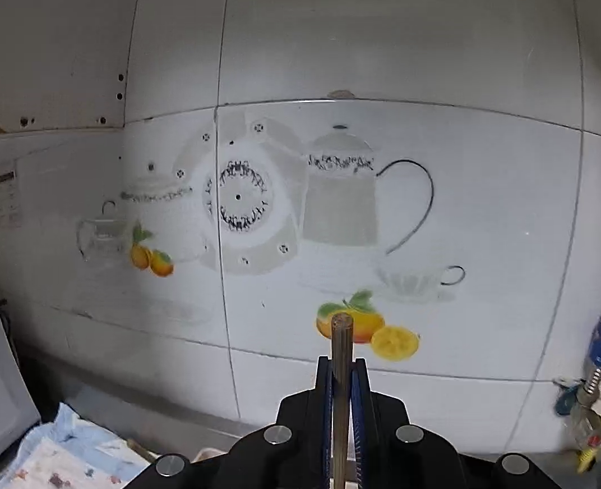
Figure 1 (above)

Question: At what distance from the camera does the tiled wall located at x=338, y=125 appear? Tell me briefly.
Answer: Around 278 mm.

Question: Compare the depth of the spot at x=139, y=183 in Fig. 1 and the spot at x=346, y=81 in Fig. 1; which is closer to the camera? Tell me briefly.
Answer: Pretty sure it's the spot at x=346, y=81 in Fig. 1.

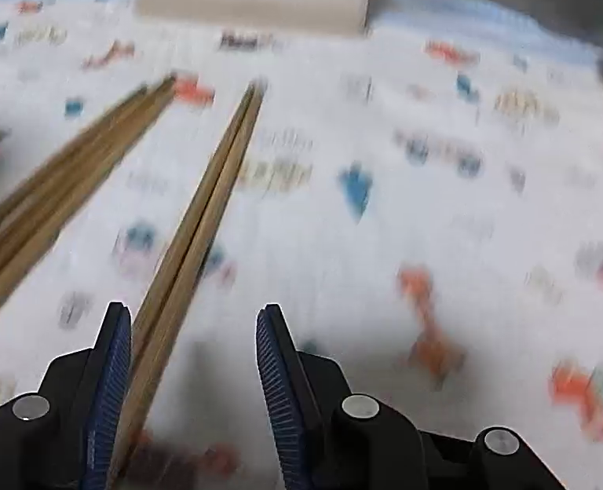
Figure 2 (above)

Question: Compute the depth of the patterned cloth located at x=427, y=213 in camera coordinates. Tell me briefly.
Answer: Approximately 238 mm.

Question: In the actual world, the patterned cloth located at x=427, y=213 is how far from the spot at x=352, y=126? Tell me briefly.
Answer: Roughly 74 mm in a straight line.

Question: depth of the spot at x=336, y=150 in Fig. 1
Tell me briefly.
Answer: Somewhere near 283 mm.

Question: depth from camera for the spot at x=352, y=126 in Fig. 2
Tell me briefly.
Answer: Close to 277 mm.

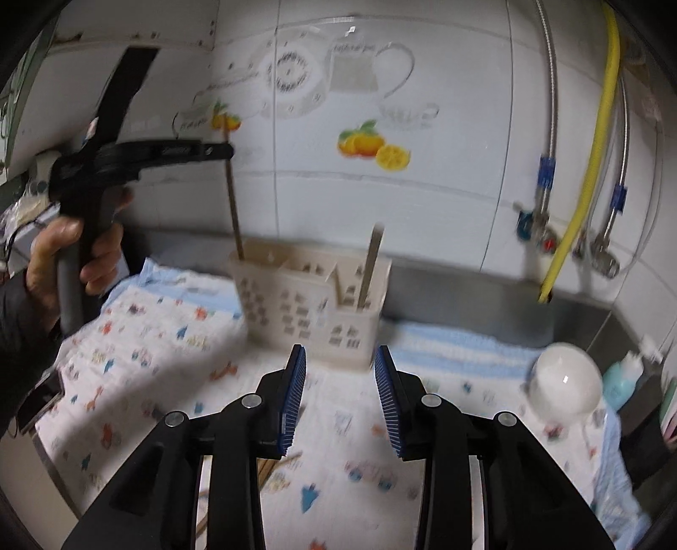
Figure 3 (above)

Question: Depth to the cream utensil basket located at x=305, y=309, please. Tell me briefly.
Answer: Maybe 297 mm.

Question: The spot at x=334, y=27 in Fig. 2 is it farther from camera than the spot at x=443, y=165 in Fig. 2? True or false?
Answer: True

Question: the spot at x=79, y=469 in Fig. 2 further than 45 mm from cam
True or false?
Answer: True

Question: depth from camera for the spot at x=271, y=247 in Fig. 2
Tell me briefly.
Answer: It's about 213 mm away.

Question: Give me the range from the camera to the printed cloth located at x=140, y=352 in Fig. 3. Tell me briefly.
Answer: Estimated at 333 mm.

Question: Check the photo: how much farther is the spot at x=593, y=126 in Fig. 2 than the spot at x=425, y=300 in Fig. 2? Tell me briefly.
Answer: The spot at x=593, y=126 in Fig. 2 is farther by 116 mm.

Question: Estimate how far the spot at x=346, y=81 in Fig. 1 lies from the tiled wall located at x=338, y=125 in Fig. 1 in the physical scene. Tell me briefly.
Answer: I'd say 39 mm.

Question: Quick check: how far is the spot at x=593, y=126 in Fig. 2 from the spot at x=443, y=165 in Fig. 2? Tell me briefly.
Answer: About 168 mm.

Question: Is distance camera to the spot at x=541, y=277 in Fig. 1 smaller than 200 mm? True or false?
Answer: False

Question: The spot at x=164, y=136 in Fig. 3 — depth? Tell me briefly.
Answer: It's 370 mm away.

